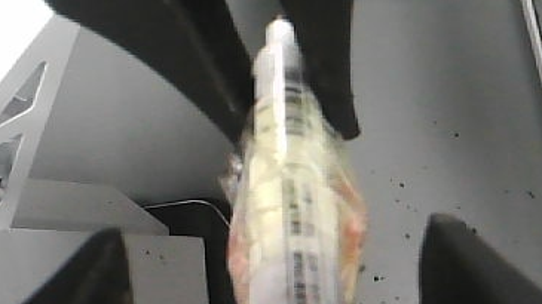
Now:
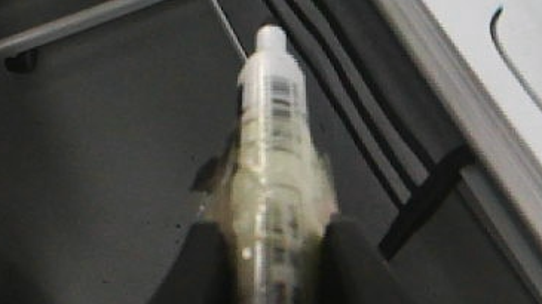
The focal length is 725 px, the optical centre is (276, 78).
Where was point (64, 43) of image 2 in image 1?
out of view
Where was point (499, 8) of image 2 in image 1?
out of view
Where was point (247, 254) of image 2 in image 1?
moved
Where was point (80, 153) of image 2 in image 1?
hidden
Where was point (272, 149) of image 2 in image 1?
moved
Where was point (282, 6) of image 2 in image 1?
out of view
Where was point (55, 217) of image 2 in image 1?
hidden
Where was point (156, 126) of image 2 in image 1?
[409, 78]
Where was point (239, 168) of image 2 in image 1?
moved
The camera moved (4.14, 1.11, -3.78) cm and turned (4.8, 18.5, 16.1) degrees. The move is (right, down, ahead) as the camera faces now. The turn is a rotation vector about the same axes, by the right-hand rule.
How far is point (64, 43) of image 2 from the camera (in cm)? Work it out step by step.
Same point in image 1: out of view, so can't triangulate
Depth by eye ≈ 124.7 cm
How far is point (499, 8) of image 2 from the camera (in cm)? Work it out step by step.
Same point in image 1: out of view, so can't triangulate
Depth by eye ≈ 30.5 cm
